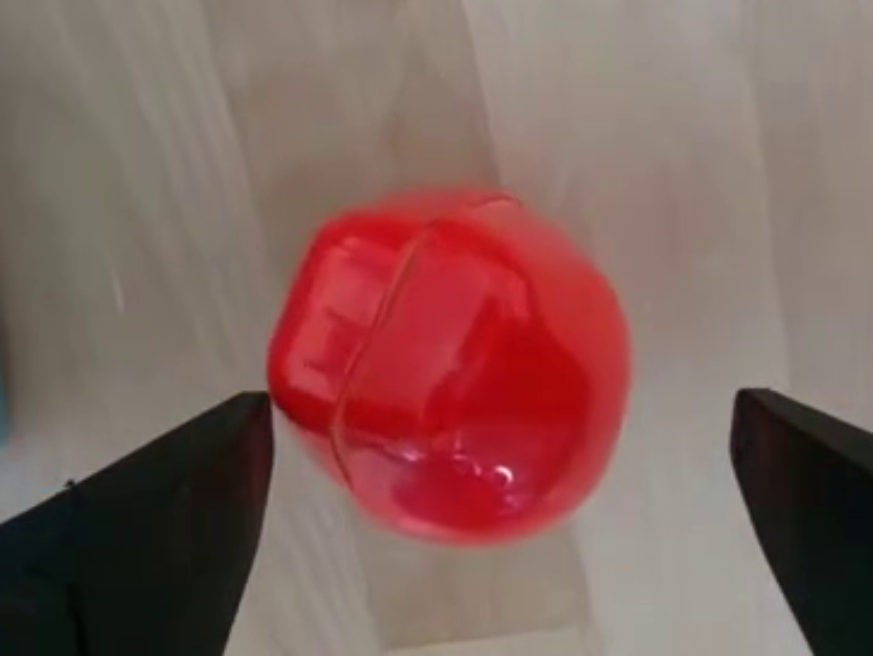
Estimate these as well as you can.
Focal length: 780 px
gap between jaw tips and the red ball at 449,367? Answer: About 0.015 m.
